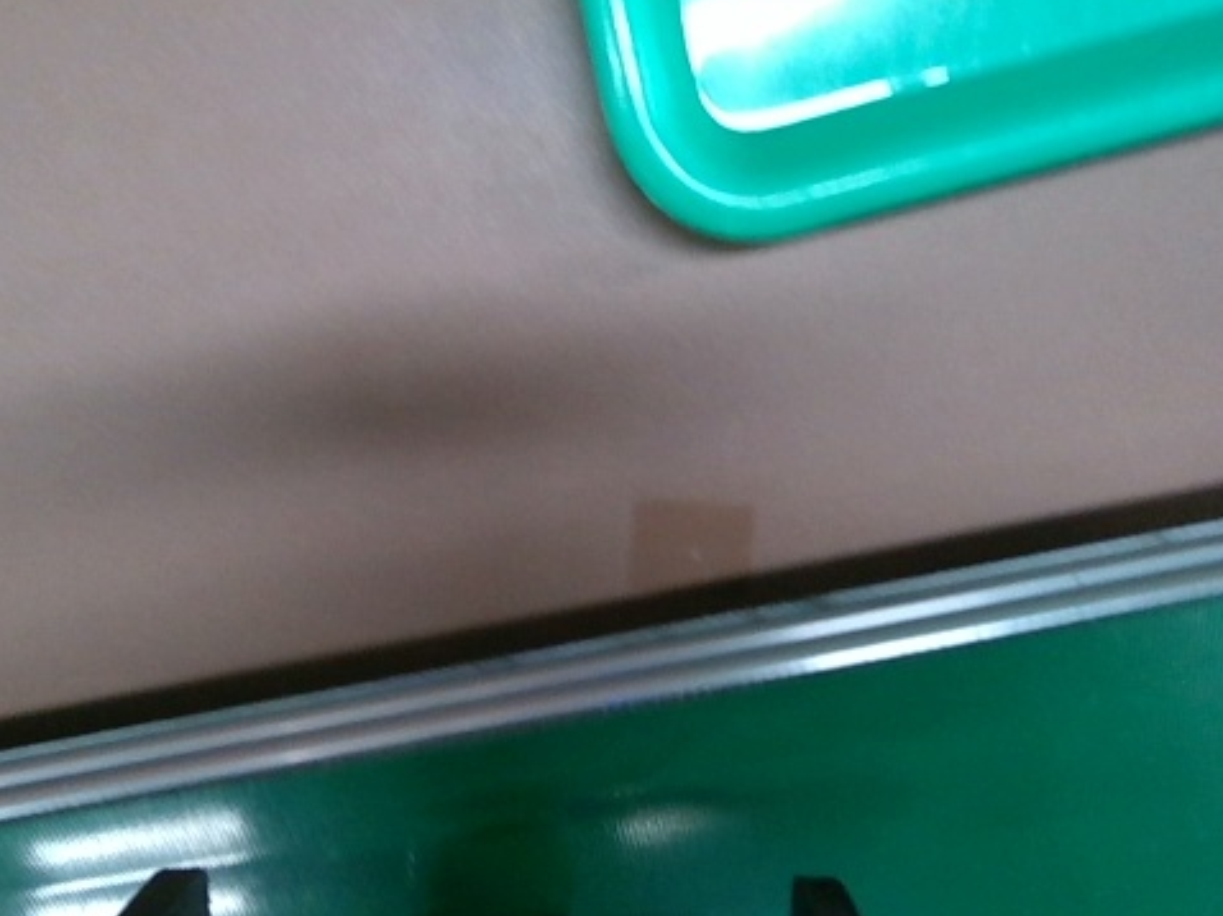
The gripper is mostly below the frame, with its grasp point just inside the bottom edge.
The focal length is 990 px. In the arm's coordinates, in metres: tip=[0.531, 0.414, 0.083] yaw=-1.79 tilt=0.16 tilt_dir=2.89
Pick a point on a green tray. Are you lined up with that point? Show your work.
Green tray: at (804, 75)
Where the gripper would land: (515, 832)
Offset right in the image: about 0.061 m
Offset up in the image: about 0.140 m
Image right, in the arm's axes = (cos(yaw), sin(yaw)) = (cos(-1.79), sin(-1.79)) = (-0.217, -0.976)
Image up, in the arm's axes = (-sin(yaw), cos(yaw)) = (0.976, -0.217)
Move = offset right * image right + offset up * image up = 0.061 * (-0.217, -0.976) + 0.140 * (0.976, -0.217) = (0.123, -0.090) m
New position = tip + move = (0.531, 0.414) + (0.123, -0.090) = (0.654, 0.324) m
Length of the move = sqrt(0.123^2 + (-0.090)^2) = 0.152 m
Lined up (within 0.02 m)? 0.152 >= 0.02, so no
